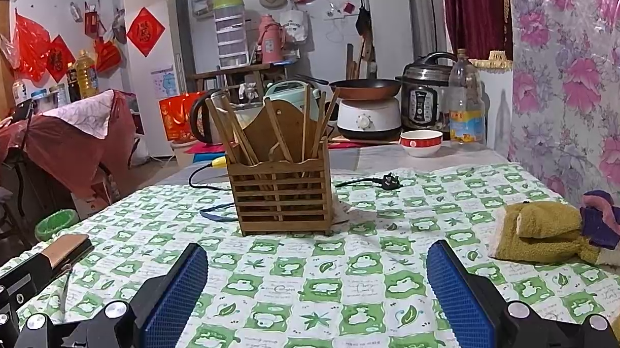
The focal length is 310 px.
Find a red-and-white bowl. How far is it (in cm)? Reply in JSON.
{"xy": [419, 142], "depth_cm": 79.9}
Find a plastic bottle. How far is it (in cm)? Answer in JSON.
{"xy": [87, 74], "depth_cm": 155.3}
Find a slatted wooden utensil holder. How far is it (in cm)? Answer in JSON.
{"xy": [279, 197], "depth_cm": 45.4}
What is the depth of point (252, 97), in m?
2.22
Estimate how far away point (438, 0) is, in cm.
209.6
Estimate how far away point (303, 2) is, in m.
2.37
